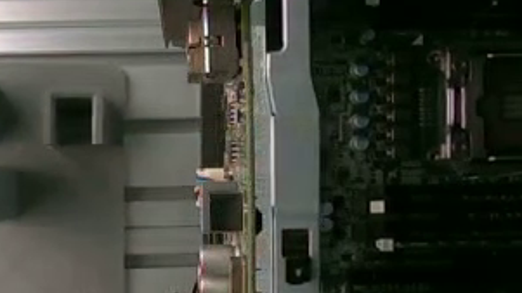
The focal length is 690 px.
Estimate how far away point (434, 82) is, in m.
0.386
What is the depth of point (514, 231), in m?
0.390
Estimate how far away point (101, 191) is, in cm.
40.1
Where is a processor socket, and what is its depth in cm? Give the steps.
Position in the image: (515, 99)
Opposite edges: (512, 45), (512, 162)
Size in the image = 162 - 45 = 117 px
Actual size: about 6.6 cm
Distance from the camera = focal length * actual size / size in the image = 690 * 6.6 / 117 = 38.9 cm
